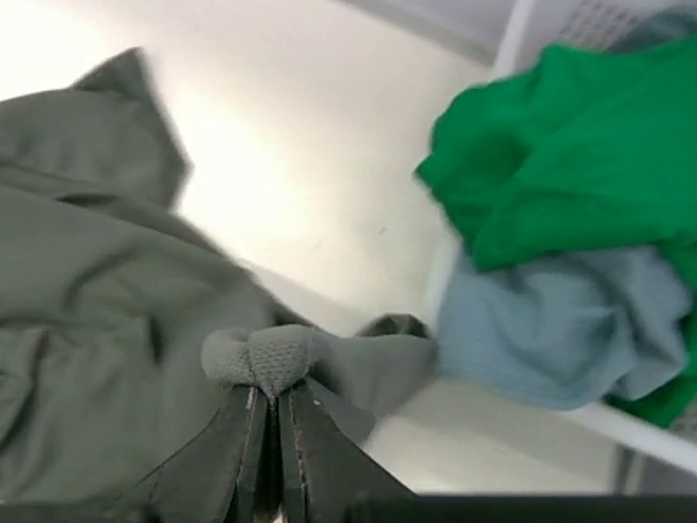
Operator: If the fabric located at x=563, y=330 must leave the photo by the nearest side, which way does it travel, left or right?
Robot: right
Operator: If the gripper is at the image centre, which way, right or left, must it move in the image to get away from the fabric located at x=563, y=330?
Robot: left
